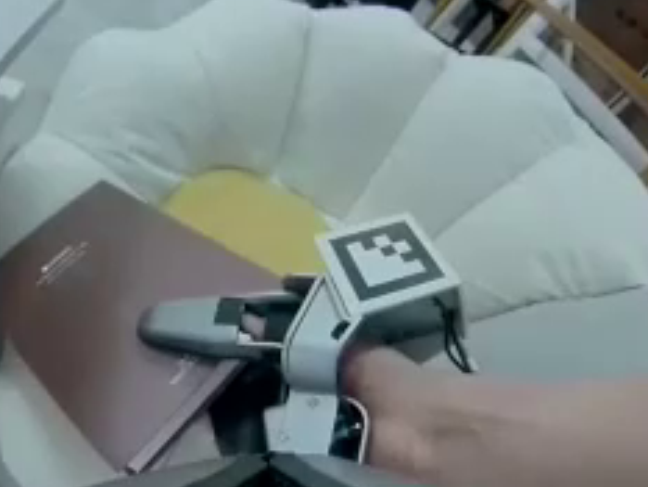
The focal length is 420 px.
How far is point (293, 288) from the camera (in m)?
0.23
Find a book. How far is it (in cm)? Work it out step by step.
Pixel: (68, 296)
Endpoints: (48, 389), (201, 236)
Span in the image = √((201 − 48)² + (389 − 236)²) = 216 px
Actual span ≈ 14.7 cm
Distance from the camera = focal length × actual span ÷ span in the image = 420 × 14.7 ÷ 216 = 28.6 cm
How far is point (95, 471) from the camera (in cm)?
27.4
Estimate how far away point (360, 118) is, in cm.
57.6
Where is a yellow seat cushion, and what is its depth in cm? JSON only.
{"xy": [243, 212], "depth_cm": 49.5}
